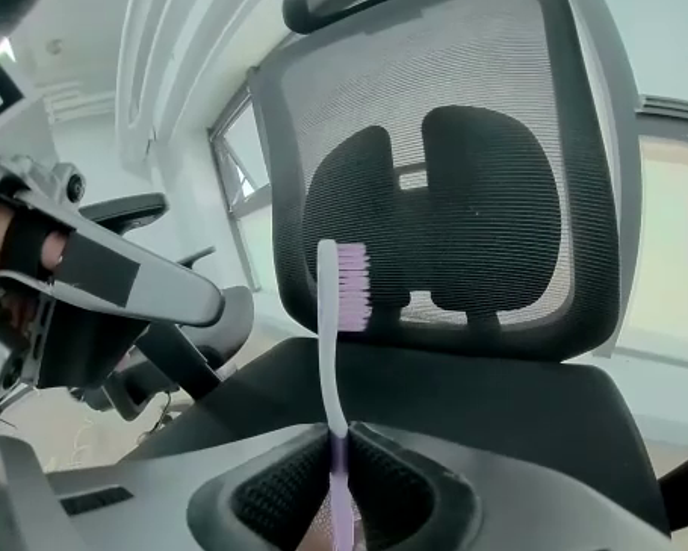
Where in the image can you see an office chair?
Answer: (464, 156)
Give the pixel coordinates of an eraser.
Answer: I can't answer that: there isn't an eraser in the photo.
